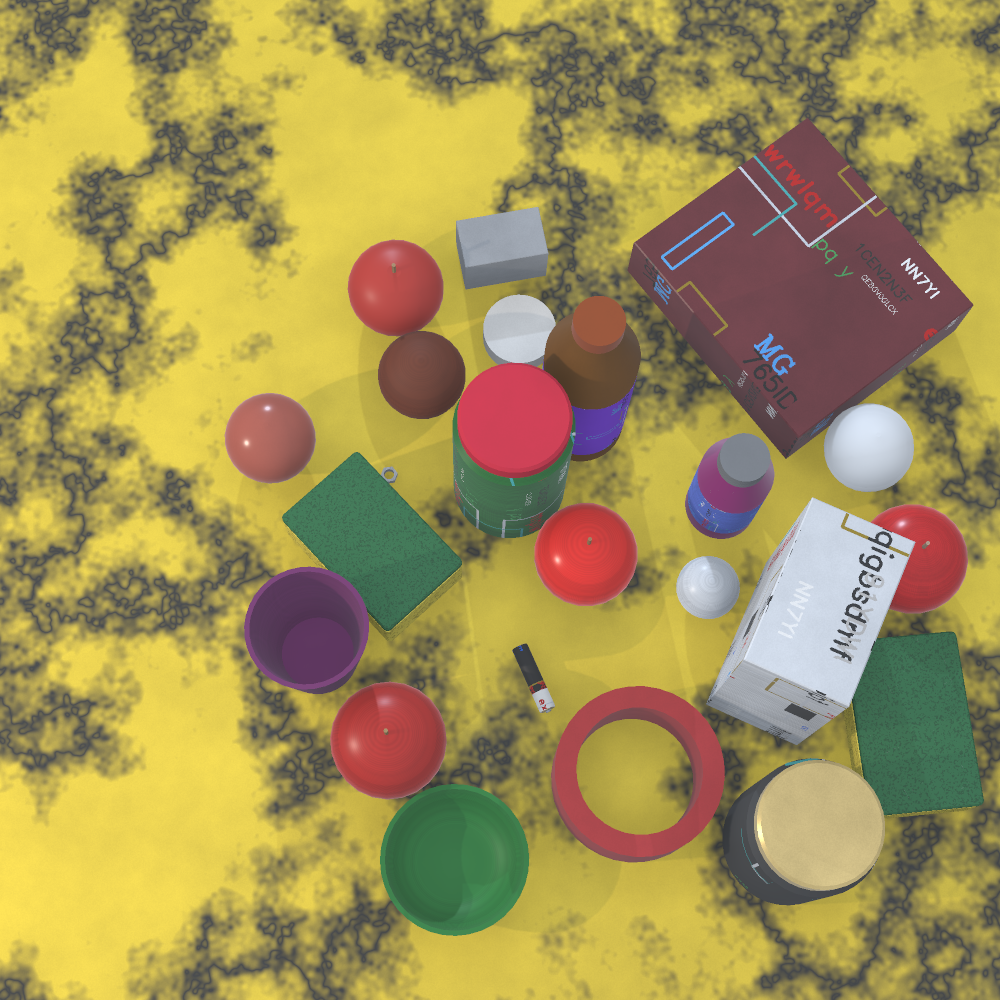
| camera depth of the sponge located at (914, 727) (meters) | 1.104 |
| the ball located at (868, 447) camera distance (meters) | 1.129 |
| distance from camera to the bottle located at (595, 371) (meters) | 1.038 |
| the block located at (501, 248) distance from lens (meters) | 1.177 |
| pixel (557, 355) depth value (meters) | 1.050 |
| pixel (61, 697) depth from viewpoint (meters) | 1.134 |
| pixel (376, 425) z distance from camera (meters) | 1.184 |
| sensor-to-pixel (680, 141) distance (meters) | 1.242 |
